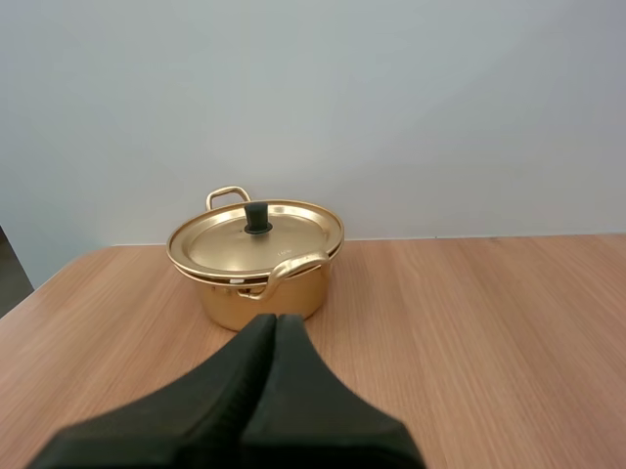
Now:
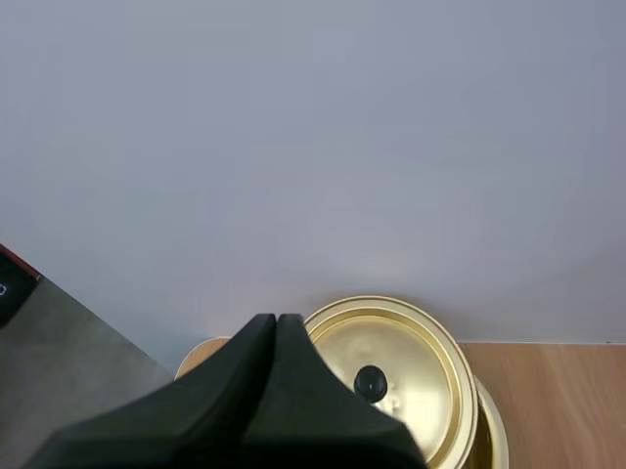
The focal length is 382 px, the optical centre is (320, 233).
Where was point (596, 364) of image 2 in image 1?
[426, 246]
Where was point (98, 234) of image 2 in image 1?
[34, 85]
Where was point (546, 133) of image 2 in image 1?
[365, 15]
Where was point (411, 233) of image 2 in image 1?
[289, 100]
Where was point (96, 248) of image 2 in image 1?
[25, 105]
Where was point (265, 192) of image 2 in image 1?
[188, 50]
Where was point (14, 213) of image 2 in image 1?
out of view
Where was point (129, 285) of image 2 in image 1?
[42, 160]
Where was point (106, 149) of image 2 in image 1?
out of view
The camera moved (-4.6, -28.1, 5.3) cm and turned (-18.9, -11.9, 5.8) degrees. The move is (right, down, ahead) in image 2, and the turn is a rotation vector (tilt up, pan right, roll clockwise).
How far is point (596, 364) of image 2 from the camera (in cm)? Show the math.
Match in image 1: (426, 246)
Lens distortion: small
Without the rotation = (426, 246) rotated by (18.9, 11.9, -5.8) degrees = (521, 94)
Shift in y = 94 − 364 = -270 px
Pixels from centre = 94 − 233 = -139 px
Depth = (focal length × move down − pixels from centre × move ahead) ÷ shift = (382 × (-28.1) − (-139) × 5.3) ÷ (-270) = (-10734.2 − (-736.7)) ÷ (-270) = -9997.5 ÷ (-270) = 37.0 cm
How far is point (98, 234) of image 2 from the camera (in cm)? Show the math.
Match in image 1: (34, 85)
Lens distortion: small
Without the rotation = (34, 85) rotated by (18.9, 11.9, -5.8) degrees = (85, -22)
Shift in y = -22 − 234 = -256 px
Pixels from centre = -22 − 233 = -255 px
Depth = (focal length × move down − pixels from centre × move ahead) ÷ shift = (382 × (-28.1) − (-255) × 5.3) ÷ (-256) = (-10734.2 − (-1351.5)) ÷ (-256) = -9382.7 ÷ (-256) = 36.7 cm
